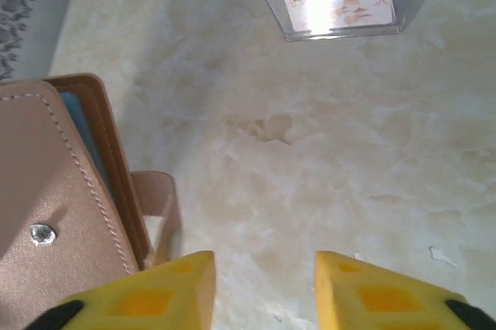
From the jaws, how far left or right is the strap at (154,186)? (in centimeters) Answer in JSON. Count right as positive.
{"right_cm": -5.2}
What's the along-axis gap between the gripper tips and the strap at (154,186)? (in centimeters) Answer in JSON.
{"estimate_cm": 6.0}
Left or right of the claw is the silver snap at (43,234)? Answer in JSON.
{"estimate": "left"}
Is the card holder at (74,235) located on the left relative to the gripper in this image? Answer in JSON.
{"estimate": true}
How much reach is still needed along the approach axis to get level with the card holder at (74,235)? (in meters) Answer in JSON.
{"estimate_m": 0.017}
